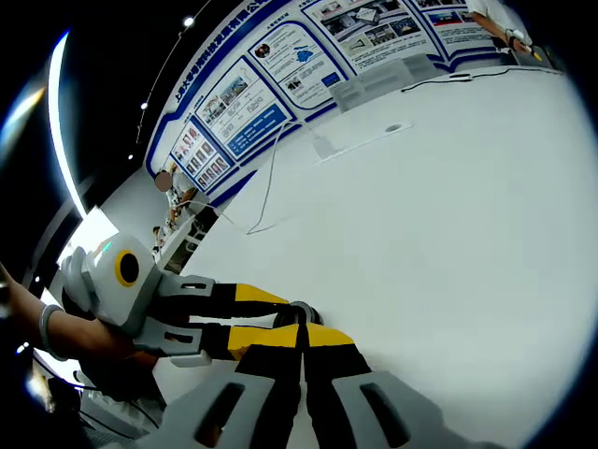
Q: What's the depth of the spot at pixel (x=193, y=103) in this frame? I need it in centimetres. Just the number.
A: 205.5
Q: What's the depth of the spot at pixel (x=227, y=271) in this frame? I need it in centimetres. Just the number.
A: 34.9
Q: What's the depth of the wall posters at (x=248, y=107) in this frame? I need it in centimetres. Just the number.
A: 199.1
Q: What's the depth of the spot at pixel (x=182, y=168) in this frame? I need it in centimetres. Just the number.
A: 305.4
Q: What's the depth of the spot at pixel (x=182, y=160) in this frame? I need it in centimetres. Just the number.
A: 291.2
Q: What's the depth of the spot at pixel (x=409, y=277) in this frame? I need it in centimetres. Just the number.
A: 13.6
